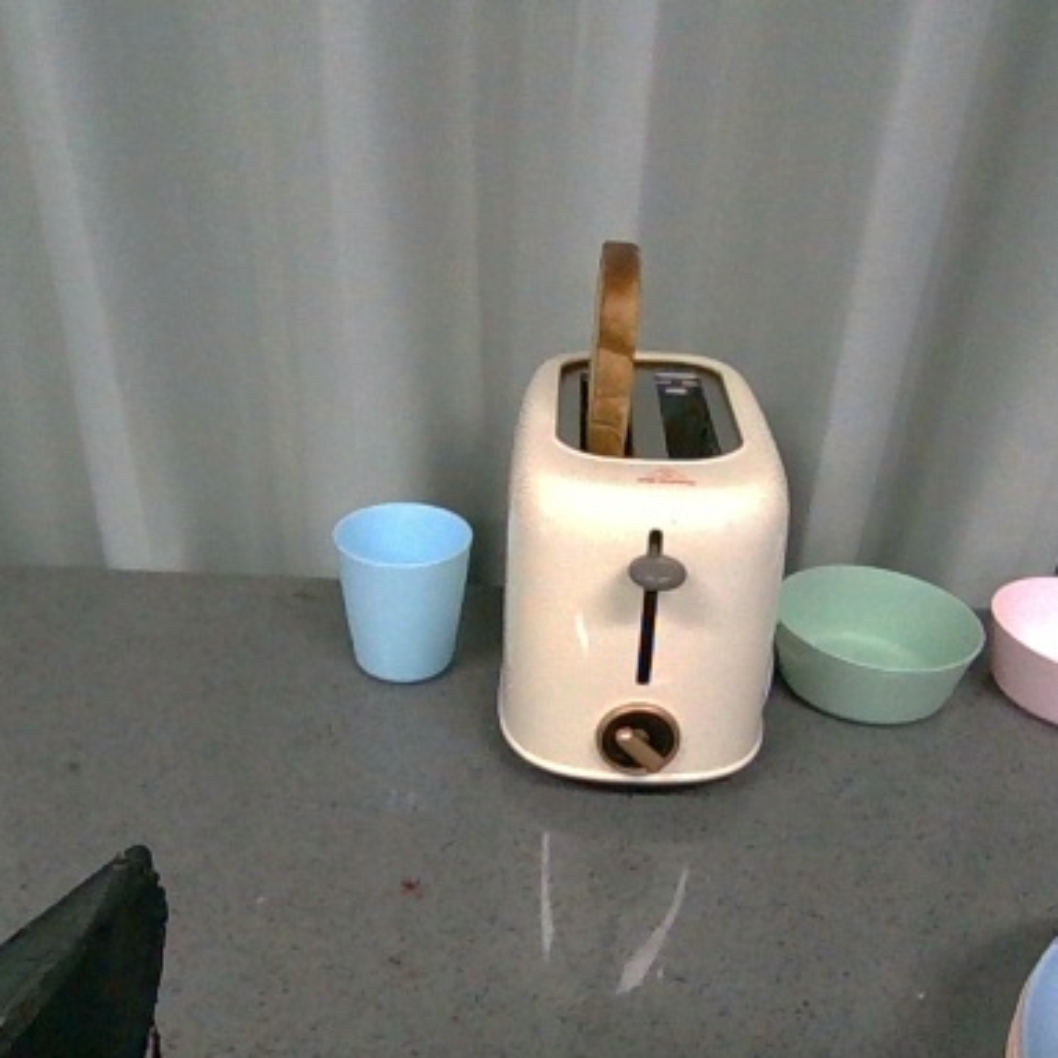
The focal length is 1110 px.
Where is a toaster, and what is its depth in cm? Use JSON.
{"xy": [642, 551], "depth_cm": 48.0}
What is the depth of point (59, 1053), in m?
0.079
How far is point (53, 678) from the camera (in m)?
0.637
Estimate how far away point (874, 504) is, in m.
0.713
